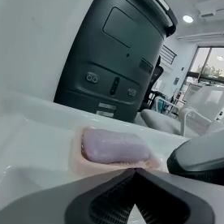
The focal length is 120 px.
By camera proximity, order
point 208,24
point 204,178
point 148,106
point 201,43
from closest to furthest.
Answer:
point 204,178 → point 148,106 → point 208,24 → point 201,43

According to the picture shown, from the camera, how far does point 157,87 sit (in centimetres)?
639.6

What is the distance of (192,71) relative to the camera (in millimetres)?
5281

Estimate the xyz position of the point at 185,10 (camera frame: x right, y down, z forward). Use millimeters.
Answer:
(3166, -4648, 3924)

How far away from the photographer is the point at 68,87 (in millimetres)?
477

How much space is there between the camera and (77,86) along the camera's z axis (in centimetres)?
48.9

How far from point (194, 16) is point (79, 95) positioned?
22.092 ft

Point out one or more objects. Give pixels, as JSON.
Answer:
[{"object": "soap", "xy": [111, 144]}]

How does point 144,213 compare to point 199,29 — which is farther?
point 199,29

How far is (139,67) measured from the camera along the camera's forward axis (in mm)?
588

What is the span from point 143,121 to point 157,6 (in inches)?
31.24

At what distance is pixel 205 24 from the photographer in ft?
12.875

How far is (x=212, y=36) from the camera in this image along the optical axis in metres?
3.951

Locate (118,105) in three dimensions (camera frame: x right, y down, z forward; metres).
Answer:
(0.030, -0.031, 0.621)

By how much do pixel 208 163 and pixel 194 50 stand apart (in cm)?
756.1

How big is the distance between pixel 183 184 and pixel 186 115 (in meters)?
0.635

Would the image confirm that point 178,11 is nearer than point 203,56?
Yes

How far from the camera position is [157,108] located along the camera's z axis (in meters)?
1.188
